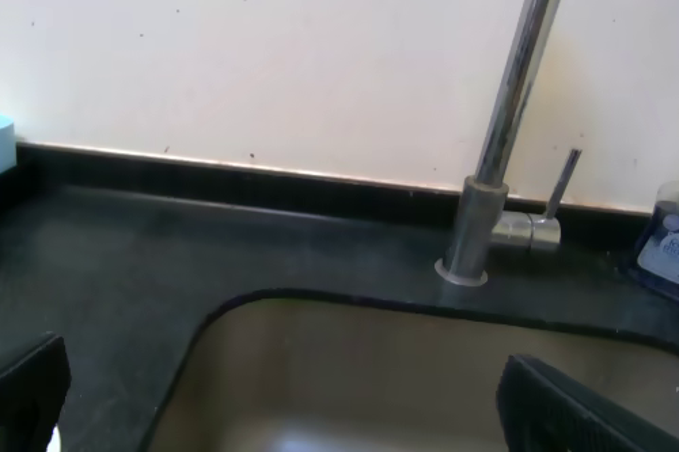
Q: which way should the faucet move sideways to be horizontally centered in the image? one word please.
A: Left
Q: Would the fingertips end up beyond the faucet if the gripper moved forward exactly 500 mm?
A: Yes
